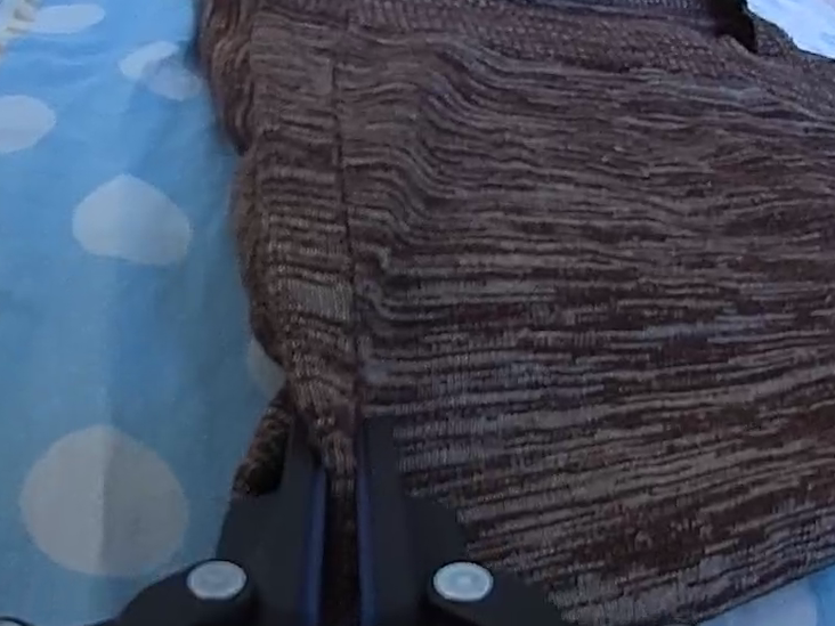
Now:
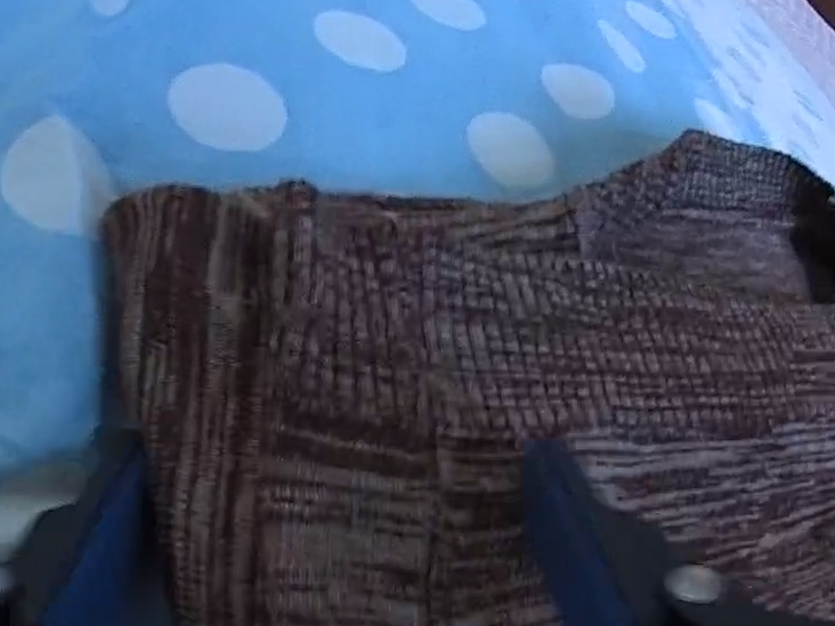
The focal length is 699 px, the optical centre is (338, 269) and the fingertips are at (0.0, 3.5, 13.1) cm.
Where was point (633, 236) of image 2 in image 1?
out of view
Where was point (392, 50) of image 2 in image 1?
out of view
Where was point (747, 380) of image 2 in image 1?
[606, 46]
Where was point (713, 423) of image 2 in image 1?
[569, 57]
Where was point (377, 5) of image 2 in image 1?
out of view
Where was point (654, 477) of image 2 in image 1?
[516, 72]
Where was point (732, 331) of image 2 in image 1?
[599, 30]
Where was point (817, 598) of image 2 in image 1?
[685, 156]
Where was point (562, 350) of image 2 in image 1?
[447, 16]
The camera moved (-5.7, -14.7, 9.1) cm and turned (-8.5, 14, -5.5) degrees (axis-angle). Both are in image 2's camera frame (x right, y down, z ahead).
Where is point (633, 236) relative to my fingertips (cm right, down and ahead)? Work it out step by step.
In image 1: out of view, so can't triangulate
Depth by eye ≈ 18.7 cm
Right of the camera ≈ 8.4 cm
Down from the camera ≈ -0.9 cm
From the fingertips = (right, down, depth) - fingertips = (8.4, -0.9, 18.7) - (0.0, 3.5, 13.1) = (8.4, -4.4, 5.6) cm
Between the fingers? no
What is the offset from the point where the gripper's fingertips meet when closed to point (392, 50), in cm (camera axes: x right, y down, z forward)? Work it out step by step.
In image 1: out of view, so can't triangulate
Depth by eye ≈ 21.2 cm
Right of the camera ≈ 1.7 cm
Down from the camera ≈ -6.9 cm
From the fingertips = (right, down, depth) - fingertips = (1.7, -6.9, 21.2) - (0.0, 3.5, 13.1) = (1.7, -10.4, 8.1) cm
Between the fingers? no
